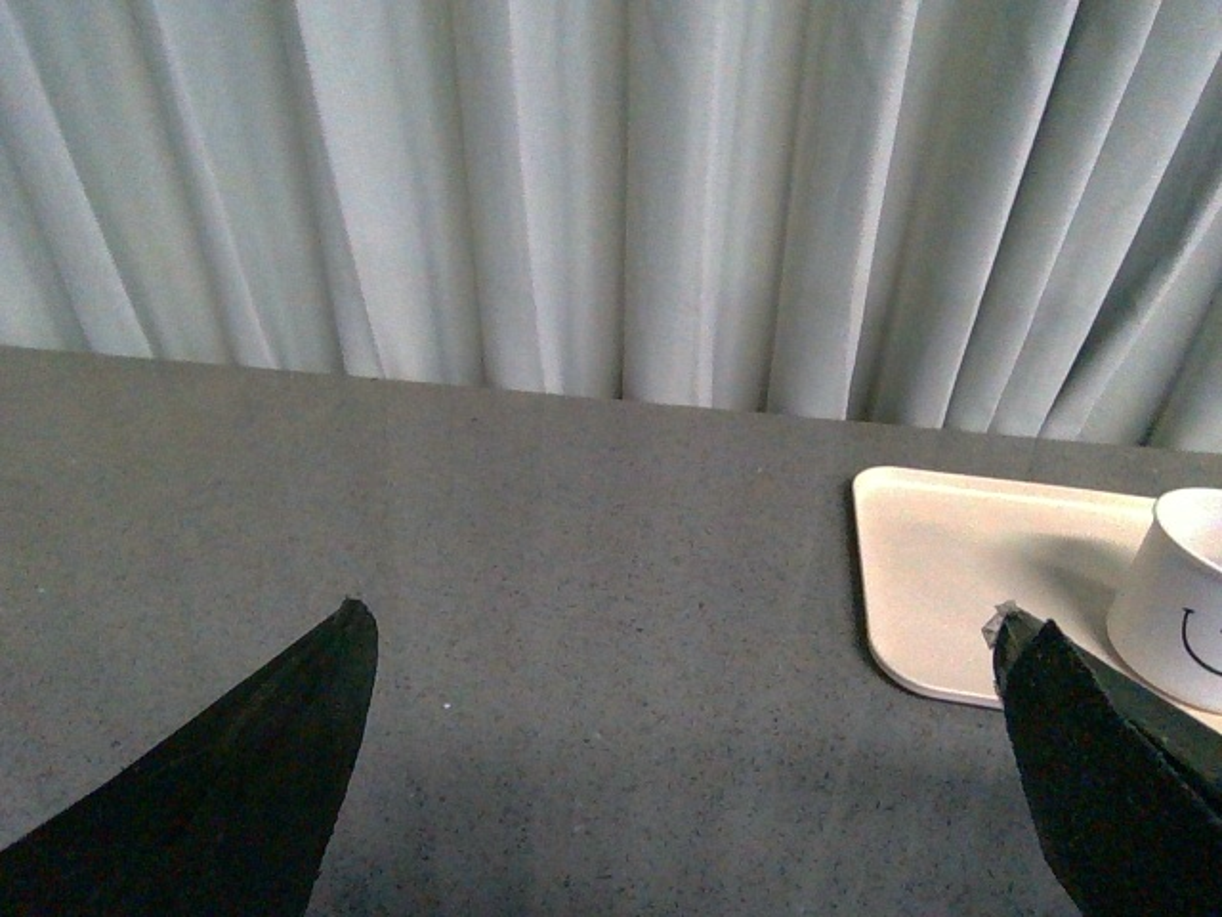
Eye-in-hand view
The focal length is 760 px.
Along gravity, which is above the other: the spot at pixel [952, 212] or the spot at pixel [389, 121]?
The spot at pixel [389, 121]
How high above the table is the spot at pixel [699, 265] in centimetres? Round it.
14 centimetres
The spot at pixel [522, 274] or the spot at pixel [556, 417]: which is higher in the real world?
The spot at pixel [522, 274]
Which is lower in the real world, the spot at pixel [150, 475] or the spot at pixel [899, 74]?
The spot at pixel [150, 475]
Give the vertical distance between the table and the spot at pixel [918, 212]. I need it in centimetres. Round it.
19 centimetres
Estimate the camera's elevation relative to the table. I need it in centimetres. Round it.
30 centimetres
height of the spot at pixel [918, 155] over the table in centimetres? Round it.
23 centimetres
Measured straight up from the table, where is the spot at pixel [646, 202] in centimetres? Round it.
19 centimetres
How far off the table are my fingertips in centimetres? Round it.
23 centimetres
